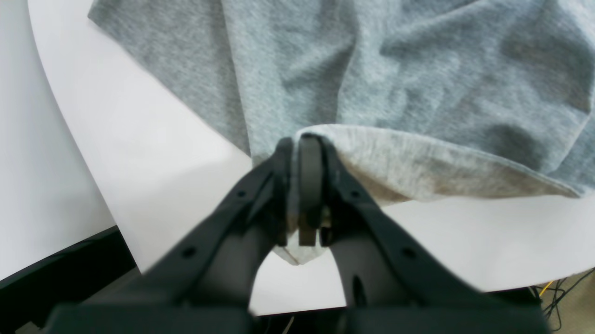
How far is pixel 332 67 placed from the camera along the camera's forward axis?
0.615 feet

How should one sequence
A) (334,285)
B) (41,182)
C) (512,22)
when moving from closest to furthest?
(512,22) < (334,285) < (41,182)

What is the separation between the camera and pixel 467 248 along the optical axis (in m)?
0.20

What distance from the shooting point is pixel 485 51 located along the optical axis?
0.16m

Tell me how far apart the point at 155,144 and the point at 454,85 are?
304 mm

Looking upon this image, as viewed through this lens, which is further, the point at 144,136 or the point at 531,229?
the point at 144,136

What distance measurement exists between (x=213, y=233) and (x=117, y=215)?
0.37 meters

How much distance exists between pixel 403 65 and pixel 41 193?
543mm

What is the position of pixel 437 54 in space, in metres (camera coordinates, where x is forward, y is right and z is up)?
(0.171, 0.092, 0.079)

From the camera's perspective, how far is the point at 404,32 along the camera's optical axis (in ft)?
0.56

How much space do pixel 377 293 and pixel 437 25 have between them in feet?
0.58

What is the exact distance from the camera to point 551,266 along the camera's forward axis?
0.586ft

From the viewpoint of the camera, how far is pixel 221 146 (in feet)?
0.86

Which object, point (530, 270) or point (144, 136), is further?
point (144, 136)

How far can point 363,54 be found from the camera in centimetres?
17.5

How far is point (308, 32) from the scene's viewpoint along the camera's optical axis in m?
0.19

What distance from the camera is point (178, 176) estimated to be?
0.963 feet

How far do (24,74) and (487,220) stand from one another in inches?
22.84

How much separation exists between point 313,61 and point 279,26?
0.123ft

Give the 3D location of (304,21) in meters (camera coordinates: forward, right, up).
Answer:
(0.190, 0.001, 0.113)

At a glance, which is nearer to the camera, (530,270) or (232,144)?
(530,270)

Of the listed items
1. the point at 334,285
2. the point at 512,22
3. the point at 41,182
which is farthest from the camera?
the point at 41,182

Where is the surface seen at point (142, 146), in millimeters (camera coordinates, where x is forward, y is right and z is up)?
(304, -194, 28)
